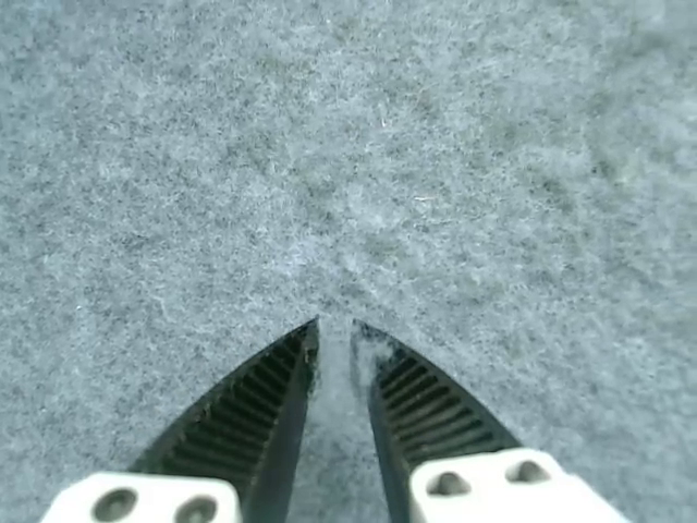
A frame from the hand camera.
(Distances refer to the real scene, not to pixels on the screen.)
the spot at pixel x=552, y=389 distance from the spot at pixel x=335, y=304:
64 millimetres.
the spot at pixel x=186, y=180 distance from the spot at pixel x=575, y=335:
125 millimetres.
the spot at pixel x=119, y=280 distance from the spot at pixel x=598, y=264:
144 millimetres.
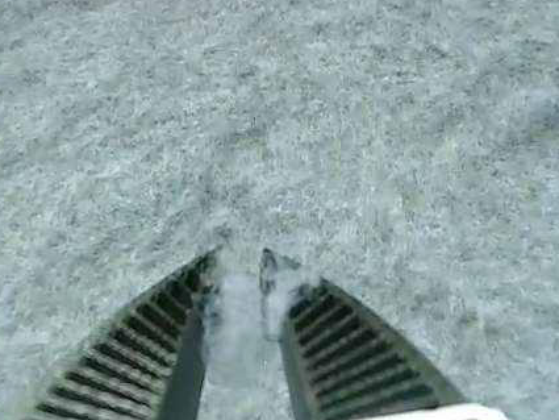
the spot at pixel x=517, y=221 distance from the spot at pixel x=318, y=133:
70 millimetres.
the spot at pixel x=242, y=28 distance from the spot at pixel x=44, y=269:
113 millimetres.
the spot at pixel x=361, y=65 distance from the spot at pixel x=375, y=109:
20 millimetres.
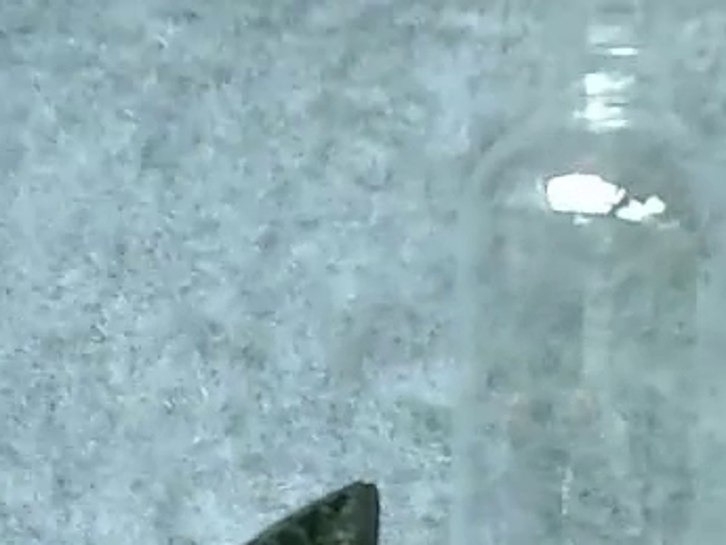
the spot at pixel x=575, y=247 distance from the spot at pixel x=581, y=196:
8 millimetres.
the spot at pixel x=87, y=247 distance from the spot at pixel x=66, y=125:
26 millimetres.
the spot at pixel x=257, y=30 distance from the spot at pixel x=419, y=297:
61 millimetres.
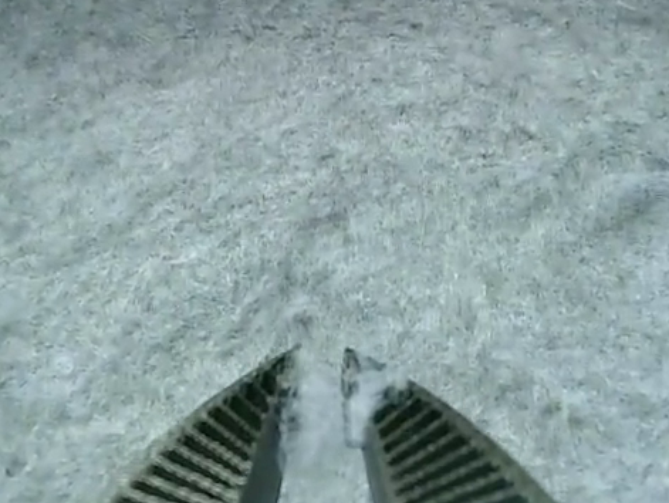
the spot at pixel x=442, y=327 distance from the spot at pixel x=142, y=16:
174 millimetres.
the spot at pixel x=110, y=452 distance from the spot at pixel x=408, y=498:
114 millimetres.
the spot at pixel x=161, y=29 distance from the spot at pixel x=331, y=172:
97 millimetres.
